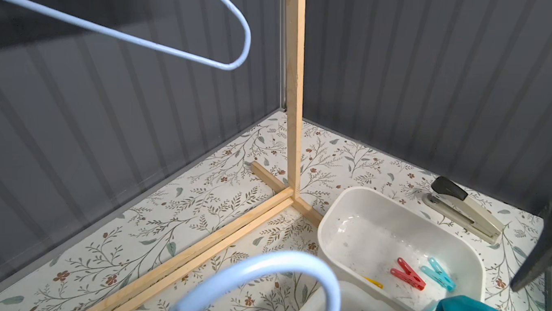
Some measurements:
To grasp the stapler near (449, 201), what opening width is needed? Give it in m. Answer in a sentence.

Measured across, the stapler near (449, 201) comes to 0.056 m.

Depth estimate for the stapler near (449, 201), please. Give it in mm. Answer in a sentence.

From the viewpoint of this photo, the stapler near (449, 201) is 553 mm away.

